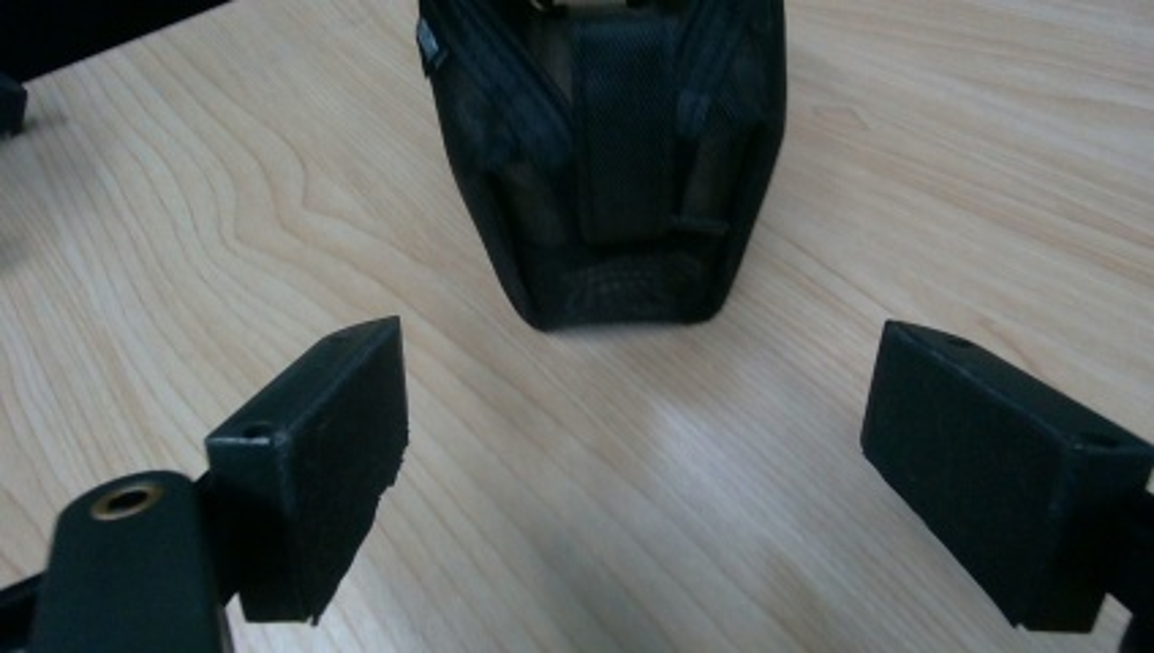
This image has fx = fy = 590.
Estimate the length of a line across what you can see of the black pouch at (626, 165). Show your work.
Physical size ≈ 7.3 cm
Opposite edges: (450, 165), (774, 165)
Size in pixels = 774 - 450 = 324 px
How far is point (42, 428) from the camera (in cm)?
16.4
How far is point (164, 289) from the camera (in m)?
0.193
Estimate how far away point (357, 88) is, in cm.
25.9
